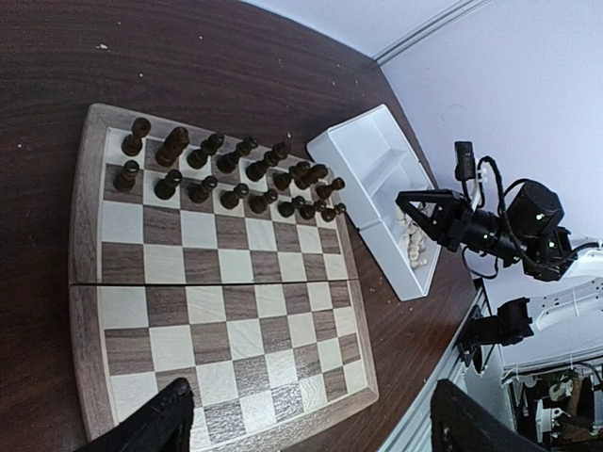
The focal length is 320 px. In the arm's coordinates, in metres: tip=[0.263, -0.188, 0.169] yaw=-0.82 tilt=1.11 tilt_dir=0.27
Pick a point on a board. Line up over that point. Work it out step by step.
Board: at (237, 301)
Spot straight below the gripper: (163, 384)
Offset right in the image ~ 0.044 m
Offset up in the image ~ 0.071 m
Image right, in the arm's axes = (cos(yaw), sin(yaw)) = (cos(-0.82), sin(-0.82)) = (0.682, -0.731)
Image up, in the arm's axes = (-sin(yaw), cos(yaw)) = (0.731, 0.682)
Move = offset right * image right + offset up * image up = 0.044 * (0.682, -0.731) + 0.071 * (0.731, 0.682) = (0.082, 0.016) m
New position = tip + move = (0.263, -0.188) + (0.082, 0.016) = (0.345, -0.172) m
Distance to move = sqrt(0.082**2 + 0.016**2) = 0.084 m
Already lined up (within 0.02 m)? 0.084 >= 0.02, so no
